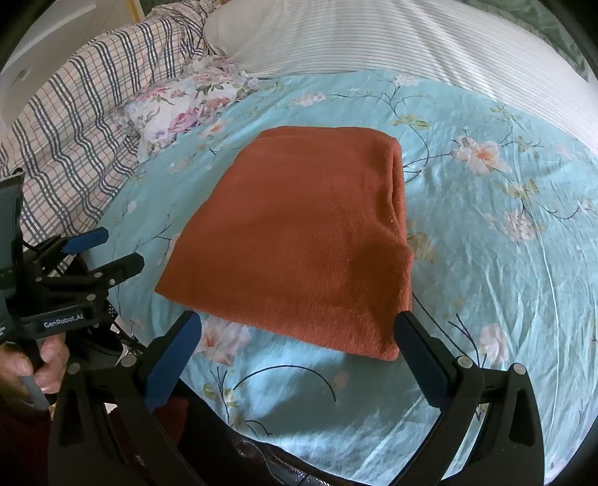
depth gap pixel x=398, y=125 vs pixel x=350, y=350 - 19.6 centimetres
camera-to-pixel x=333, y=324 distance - 14.6 centimetres
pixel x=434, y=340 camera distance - 7.5 centimetres
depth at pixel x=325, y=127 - 30.5 centimetres
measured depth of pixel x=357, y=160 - 24.0 centimetres
